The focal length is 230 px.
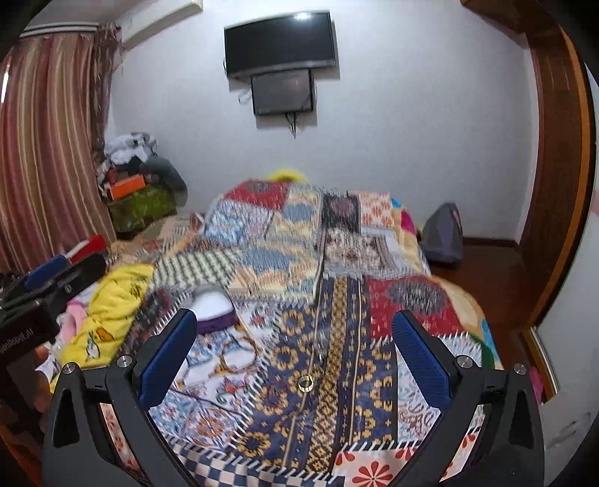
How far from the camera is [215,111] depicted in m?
1.42

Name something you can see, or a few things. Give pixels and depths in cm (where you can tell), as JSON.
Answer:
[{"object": "wooden door", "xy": [554, 150]}, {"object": "bangle", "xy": [240, 352]}, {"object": "thin chain", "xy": [321, 352]}, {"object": "gold ring", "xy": [305, 383]}, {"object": "grey bag", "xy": [442, 236], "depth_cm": 128.5}]

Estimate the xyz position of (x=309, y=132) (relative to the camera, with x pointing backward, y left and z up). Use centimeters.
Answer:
(-140.5, -11.6, 76.9)

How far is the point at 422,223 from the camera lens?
1.56 metres

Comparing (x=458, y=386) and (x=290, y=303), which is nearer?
(x=458, y=386)

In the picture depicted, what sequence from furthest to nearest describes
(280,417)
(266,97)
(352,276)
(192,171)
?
(192,171) > (266,97) > (352,276) > (280,417)

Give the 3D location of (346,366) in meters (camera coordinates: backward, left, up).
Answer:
(-0.269, -0.072, -0.156)

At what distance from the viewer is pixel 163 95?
1375 millimetres

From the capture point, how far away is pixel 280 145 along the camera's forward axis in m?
1.49

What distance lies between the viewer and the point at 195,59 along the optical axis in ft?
3.95

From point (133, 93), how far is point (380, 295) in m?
2.39

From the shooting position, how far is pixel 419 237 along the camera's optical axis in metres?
1.51

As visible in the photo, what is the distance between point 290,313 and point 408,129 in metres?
1.47

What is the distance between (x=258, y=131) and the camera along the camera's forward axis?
1457mm

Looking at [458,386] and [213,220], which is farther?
[213,220]

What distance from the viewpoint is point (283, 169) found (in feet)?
5.17

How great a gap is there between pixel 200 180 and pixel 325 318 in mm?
1704

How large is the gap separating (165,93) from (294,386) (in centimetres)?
208.5
